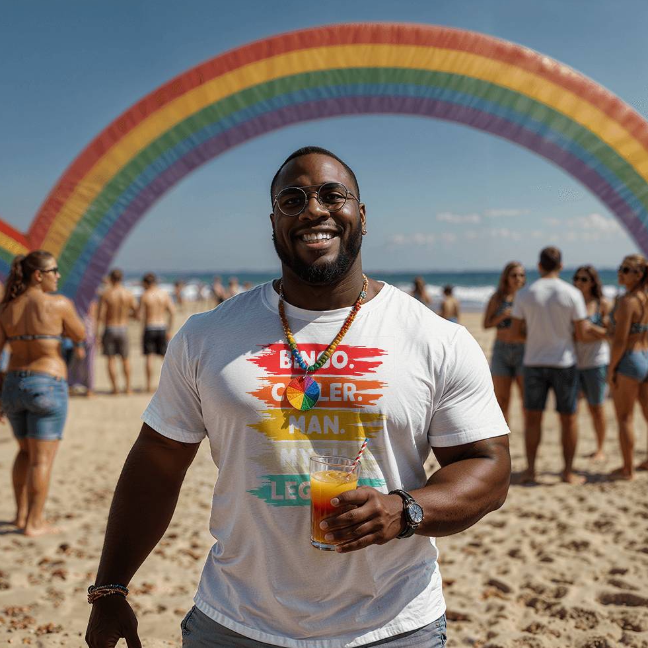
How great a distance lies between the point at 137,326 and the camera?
66.9ft

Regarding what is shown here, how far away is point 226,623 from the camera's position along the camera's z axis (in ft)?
4.47

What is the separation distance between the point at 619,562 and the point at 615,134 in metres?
4.63

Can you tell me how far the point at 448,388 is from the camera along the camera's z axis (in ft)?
4.61

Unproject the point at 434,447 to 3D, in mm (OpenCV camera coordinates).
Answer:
(245, 273, 1406)

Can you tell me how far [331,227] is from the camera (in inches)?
59.6

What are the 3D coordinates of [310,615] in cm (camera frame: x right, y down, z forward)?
(-3, 60, 132)

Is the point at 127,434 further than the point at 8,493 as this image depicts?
Yes

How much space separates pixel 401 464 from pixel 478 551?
281cm

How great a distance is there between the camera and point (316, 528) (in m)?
1.29

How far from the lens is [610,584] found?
330 cm

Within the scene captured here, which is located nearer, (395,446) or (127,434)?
(395,446)

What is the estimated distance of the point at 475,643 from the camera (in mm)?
2814

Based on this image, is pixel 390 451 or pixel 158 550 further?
pixel 158 550

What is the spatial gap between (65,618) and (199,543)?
108 cm

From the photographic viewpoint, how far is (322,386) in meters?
1.39

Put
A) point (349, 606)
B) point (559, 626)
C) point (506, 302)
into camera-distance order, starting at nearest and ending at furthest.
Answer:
point (349, 606) < point (559, 626) < point (506, 302)

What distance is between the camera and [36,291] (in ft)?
13.4

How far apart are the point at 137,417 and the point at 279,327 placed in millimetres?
6569

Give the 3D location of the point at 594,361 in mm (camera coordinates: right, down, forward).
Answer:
(2255, 314, 5302)

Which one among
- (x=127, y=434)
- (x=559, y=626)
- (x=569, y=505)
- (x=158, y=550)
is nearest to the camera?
(x=559, y=626)

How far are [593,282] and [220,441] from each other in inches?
193

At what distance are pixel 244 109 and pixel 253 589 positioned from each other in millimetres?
6530
